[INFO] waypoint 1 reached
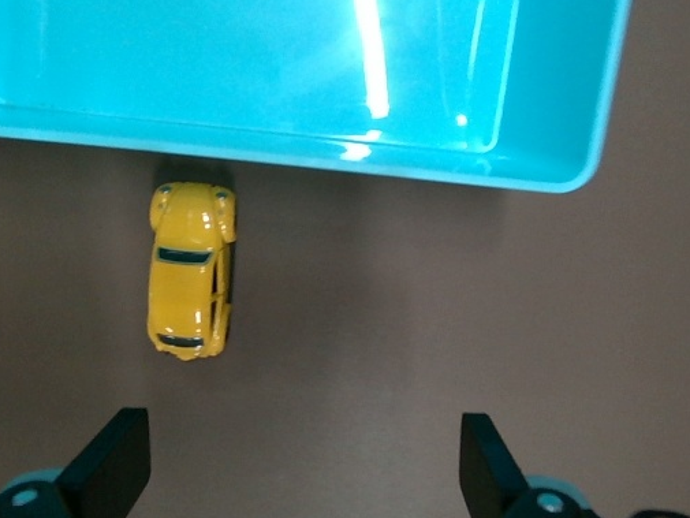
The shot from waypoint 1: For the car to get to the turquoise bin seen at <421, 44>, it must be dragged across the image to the right.
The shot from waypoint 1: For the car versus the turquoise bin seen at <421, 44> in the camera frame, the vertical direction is down.
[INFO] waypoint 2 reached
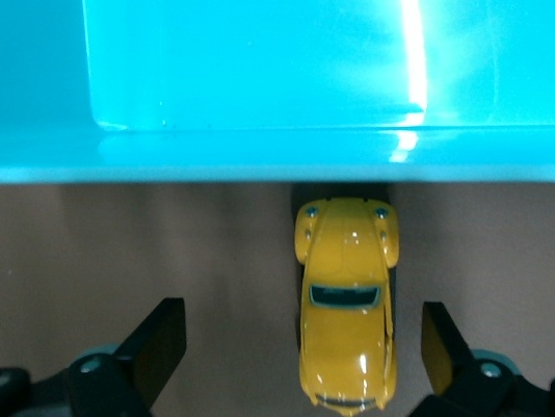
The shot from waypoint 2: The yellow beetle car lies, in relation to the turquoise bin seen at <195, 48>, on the right side of it in the image.
